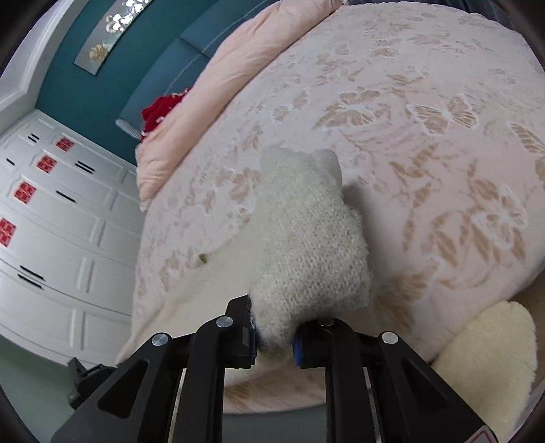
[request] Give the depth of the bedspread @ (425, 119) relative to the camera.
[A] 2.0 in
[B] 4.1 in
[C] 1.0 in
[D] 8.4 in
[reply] D
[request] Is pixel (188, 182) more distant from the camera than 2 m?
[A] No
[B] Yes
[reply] A
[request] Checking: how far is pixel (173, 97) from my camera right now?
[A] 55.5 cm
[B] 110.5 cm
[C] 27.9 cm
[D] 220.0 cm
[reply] B
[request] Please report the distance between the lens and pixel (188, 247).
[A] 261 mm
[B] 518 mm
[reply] B
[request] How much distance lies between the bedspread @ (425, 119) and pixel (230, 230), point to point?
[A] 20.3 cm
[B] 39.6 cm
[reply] B
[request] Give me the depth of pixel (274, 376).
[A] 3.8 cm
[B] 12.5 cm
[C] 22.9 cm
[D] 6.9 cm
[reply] C
